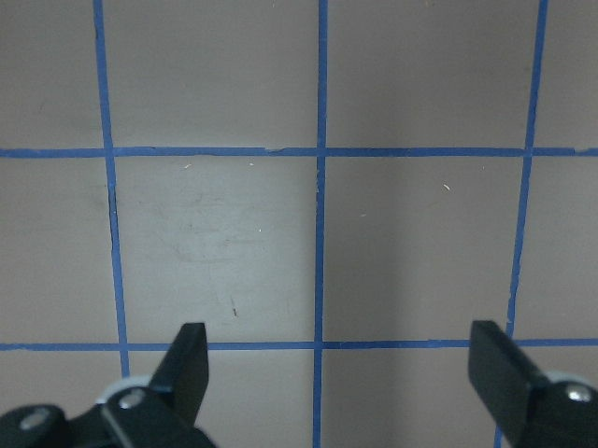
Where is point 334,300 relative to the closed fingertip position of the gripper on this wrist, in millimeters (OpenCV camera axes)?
(23, 56, 373)

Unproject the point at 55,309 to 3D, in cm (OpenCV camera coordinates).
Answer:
(-30.2, 10.5, 52.4)

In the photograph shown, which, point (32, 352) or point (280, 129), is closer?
point (280, 129)

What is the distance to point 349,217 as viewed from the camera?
1.683ft

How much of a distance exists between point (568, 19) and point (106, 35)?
502mm

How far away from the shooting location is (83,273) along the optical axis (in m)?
0.52

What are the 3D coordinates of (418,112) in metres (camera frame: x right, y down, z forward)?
(0.126, -0.124, 0.492)

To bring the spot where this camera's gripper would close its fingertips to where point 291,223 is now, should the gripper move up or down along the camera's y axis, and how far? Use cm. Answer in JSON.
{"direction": "up", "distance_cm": 3.7}

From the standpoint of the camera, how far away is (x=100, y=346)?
0.54m

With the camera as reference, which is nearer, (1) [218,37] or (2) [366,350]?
(1) [218,37]

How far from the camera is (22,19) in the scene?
0.46 meters

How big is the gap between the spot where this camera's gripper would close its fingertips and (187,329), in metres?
0.05

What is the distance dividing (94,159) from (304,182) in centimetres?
23.7

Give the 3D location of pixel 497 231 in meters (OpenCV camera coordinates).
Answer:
(0.228, 0.010, 0.521)

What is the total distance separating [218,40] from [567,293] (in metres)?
0.51

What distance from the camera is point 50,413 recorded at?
0.09 m

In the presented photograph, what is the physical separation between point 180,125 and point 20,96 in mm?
177

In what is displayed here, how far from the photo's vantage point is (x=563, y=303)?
541 millimetres

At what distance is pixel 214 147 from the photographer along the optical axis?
493 millimetres

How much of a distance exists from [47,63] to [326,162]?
12.69 inches

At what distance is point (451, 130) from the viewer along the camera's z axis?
1.630 feet

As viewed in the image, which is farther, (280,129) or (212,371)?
(212,371)

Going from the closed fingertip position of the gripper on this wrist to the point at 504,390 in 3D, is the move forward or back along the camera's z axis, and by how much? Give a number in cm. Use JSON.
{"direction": "back", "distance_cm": 4.1}

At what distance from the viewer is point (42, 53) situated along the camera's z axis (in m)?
0.47

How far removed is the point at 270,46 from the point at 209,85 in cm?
7.9
